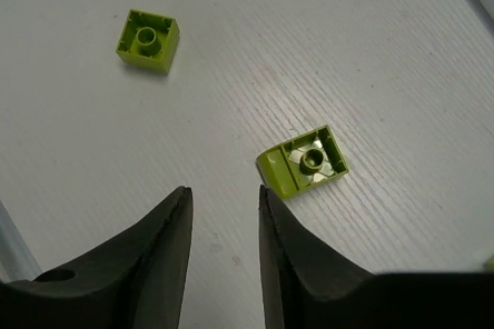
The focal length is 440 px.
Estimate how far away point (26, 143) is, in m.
0.294
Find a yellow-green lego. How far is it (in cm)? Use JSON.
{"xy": [147, 43], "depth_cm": 28.3}
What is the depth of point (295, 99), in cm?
29.1
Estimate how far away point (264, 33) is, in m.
0.302
